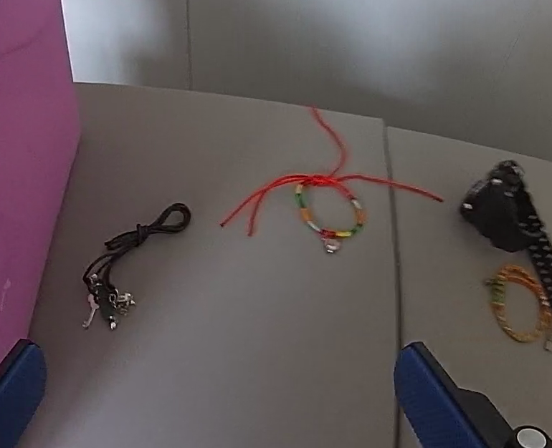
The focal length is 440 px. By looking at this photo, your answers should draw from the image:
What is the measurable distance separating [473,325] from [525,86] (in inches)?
18.47

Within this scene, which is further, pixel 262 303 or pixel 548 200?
pixel 548 200

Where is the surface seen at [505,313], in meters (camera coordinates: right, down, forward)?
(0.159, 0.060, 0.269)

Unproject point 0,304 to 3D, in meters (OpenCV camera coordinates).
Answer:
(-0.130, 0.039, 0.177)

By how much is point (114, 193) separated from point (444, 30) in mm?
499

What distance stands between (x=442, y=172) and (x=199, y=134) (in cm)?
19.5

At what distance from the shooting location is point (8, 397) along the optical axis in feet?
0.259

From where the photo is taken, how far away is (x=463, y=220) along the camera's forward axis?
31.2 centimetres

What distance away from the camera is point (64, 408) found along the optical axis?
20.2 centimetres

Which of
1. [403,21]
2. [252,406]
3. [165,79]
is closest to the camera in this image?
[252,406]

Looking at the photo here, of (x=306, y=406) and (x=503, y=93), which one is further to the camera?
(x=503, y=93)

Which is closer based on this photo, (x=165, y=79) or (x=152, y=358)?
(x=152, y=358)

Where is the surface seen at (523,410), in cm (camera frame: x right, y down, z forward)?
(16.2, 11.7, 23.1)

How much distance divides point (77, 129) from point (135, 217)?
0.085 m

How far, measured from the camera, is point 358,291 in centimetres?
26.7

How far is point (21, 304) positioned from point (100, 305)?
4.6 cm

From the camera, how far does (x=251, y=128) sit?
336mm

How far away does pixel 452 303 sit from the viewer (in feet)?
0.886

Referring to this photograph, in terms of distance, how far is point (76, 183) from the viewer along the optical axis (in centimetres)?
28.5

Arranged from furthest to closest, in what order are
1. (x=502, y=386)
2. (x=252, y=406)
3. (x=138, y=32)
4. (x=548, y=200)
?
(x=138, y=32)
(x=548, y=200)
(x=502, y=386)
(x=252, y=406)

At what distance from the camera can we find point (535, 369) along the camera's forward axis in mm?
248

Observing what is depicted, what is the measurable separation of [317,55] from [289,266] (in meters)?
0.471

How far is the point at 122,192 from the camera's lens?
0.285 metres
